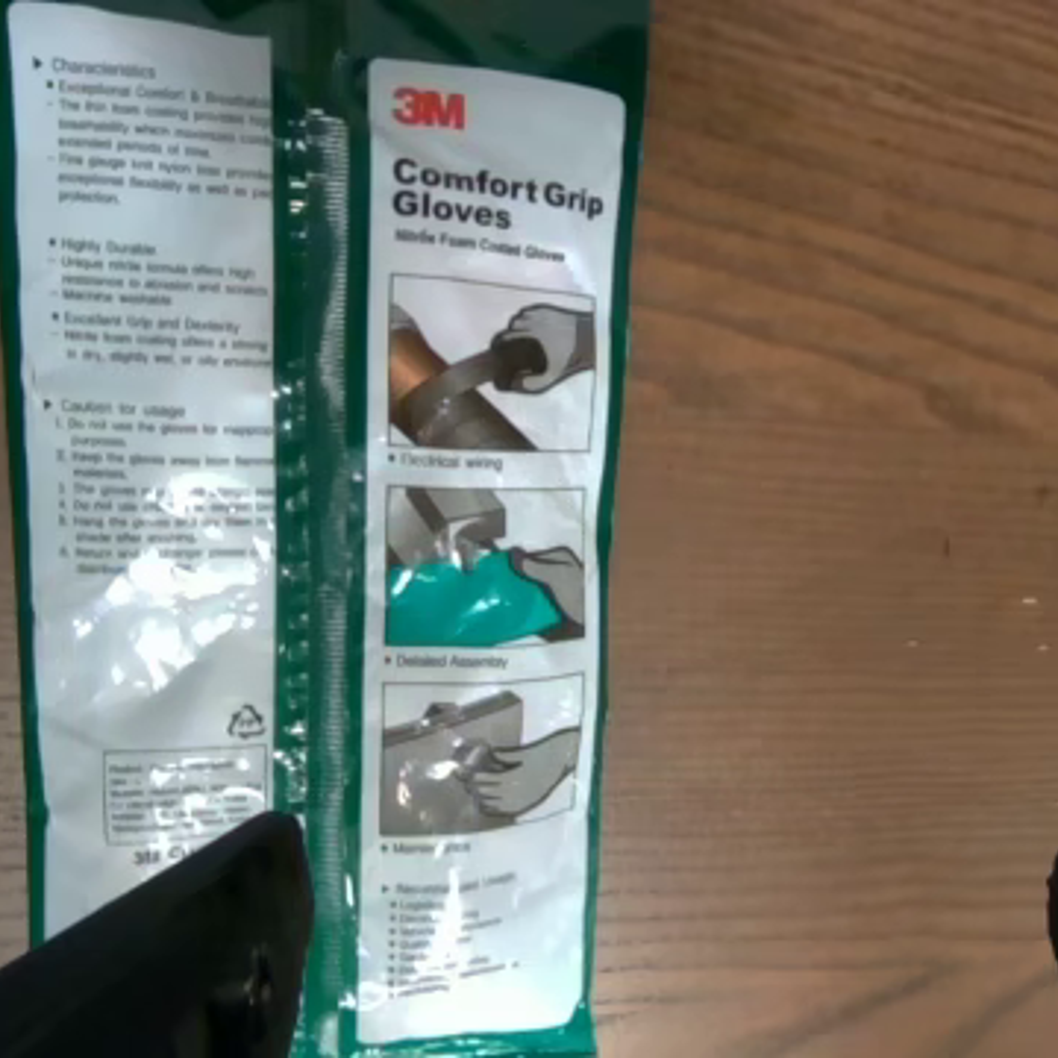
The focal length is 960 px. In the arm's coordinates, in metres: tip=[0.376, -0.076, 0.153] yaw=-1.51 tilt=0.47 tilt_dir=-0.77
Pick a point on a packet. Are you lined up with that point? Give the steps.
Packet: at (318, 180)
Where the gripper would land: (458, 588)
Offset right in the image ≈ -0.028 m
Offset up in the image ≈ 0.092 m
Image right, in the arm's axes = (cos(yaw), sin(yaw)) = (cos(-1.51), sin(-1.51)) = (0.061, -0.998)
Image up, in the arm's axes = (-sin(yaw), cos(yaw)) = (0.998, 0.061)
Move = offset right × image right + offset up × image up = -0.028 × (0.061, -0.998) + 0.092 × (0.998, 0.061) = (0.090, 0.034) m
Goal = tip + move = (0.376, -0.076) + (0.090, 0.034) = (0.466, -0.042) m
Length of the move = √(0.090² + 0.034²) = 0.096 m
Lined up (within 0.02 m)? 0.096 ≥ 0.02, so no
